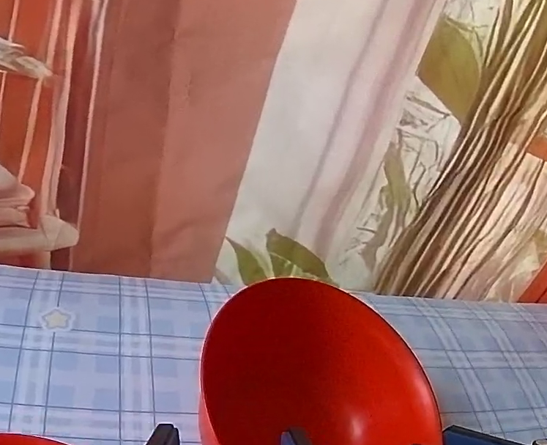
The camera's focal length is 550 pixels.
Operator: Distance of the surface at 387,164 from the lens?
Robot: Approximately 14.3 inches.
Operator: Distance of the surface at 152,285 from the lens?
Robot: Approximately 11.9 inches.
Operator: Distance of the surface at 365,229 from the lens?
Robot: Approximately 15.7 inches.
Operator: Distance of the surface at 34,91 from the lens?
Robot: Approximately 11.7 inches.
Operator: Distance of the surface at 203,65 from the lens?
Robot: Approximately 12.1 inches.
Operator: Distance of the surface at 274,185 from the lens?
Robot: Approximately 14.4 inches.
